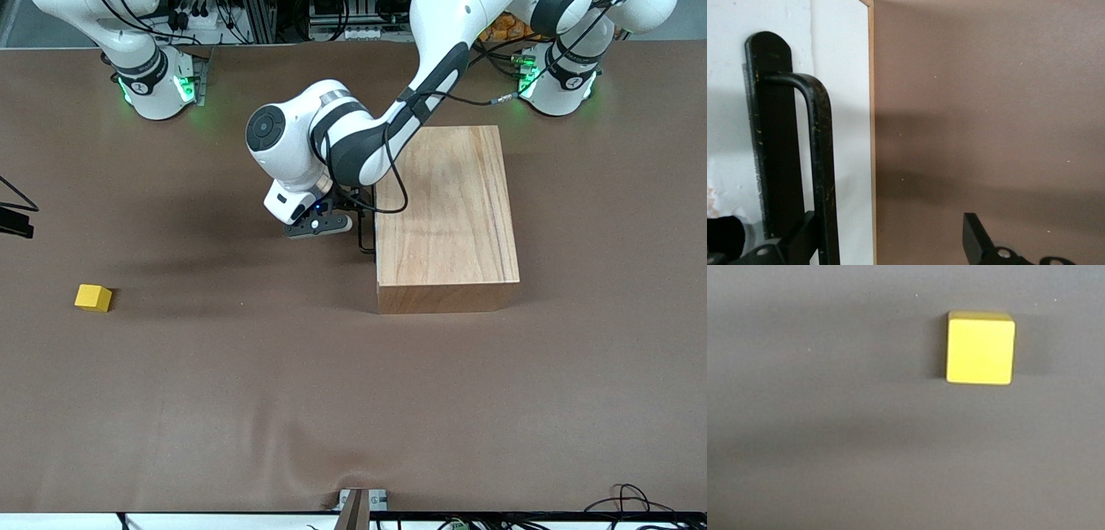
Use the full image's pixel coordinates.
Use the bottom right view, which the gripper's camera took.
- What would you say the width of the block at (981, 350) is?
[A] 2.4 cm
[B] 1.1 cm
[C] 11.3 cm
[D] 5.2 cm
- [D]
